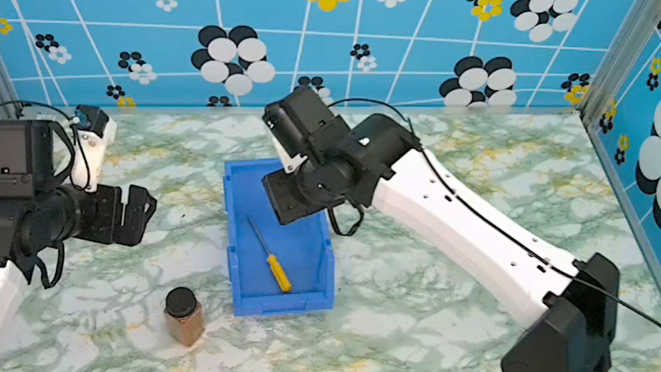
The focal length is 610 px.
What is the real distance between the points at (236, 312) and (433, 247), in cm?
35.8
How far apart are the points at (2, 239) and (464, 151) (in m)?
0.91
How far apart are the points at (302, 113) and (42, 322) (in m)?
0.57
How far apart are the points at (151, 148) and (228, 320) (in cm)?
39.0
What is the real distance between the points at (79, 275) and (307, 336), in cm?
38.6
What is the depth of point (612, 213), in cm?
106.8
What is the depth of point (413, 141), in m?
0.58
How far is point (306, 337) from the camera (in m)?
0.93
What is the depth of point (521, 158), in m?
1.15
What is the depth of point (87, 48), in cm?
115.1
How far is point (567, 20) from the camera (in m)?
1.10
